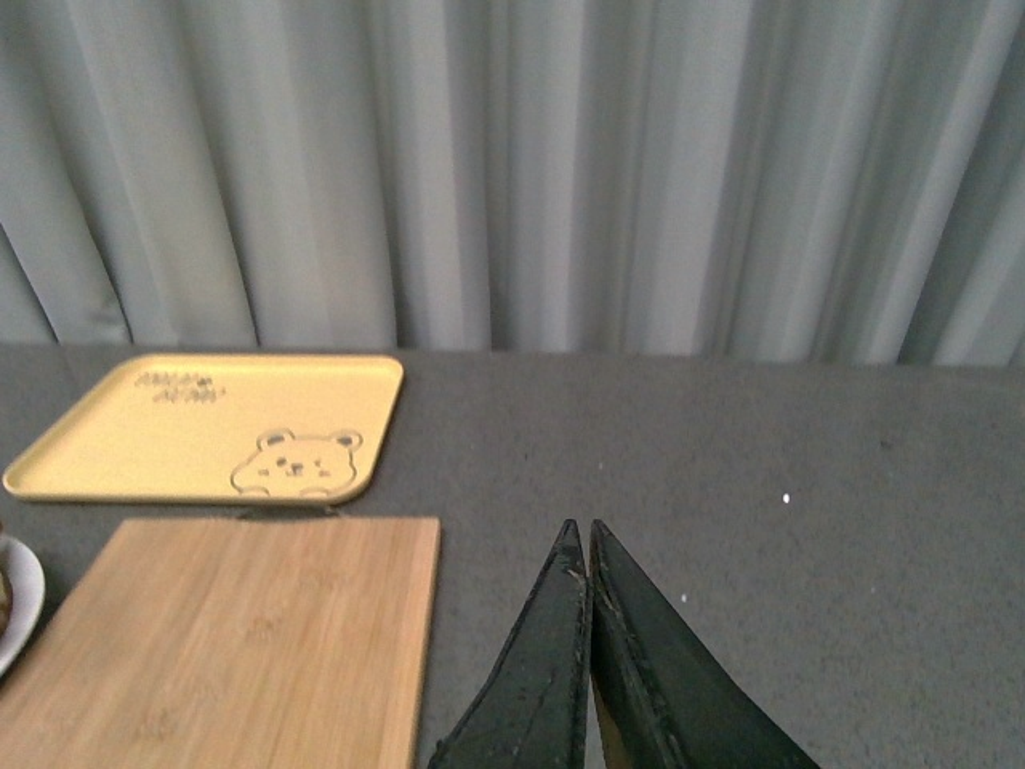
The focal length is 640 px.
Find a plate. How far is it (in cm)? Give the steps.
Pixel: (176, 428)
Edges: (54, 426), (385, 432)
Span in the image = √((385 - 54)² + (432 - 426)²) = 331 px
Physical span ≈ 31.1 cm
Distance from the camera = focal length · physical span / span in the image = 640 · 31.1 / 331 = 60.1 cm
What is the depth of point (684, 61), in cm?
58.8
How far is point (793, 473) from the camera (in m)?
0.54
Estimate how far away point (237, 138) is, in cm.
63.1
